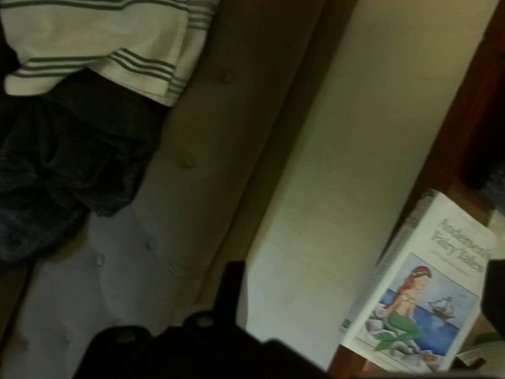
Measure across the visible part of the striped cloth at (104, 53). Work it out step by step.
Physical size: about 26.9 cm
Endpoints: (17, 53), (200, 53)
Apparent size = 200 - 17 = 183 px
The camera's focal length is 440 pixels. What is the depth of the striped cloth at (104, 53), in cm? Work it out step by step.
Depth = focal length * physical size / apparent size = 440 * 26.9 / 183 = 64.7 cm
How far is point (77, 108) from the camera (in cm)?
69.2
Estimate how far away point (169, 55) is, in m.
0.717
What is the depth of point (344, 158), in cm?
76.8
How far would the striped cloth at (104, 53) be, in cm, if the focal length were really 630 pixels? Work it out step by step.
Depth = focal length * physical size / apparent size = 630 * 26.9 / 183 = 92.6 cm
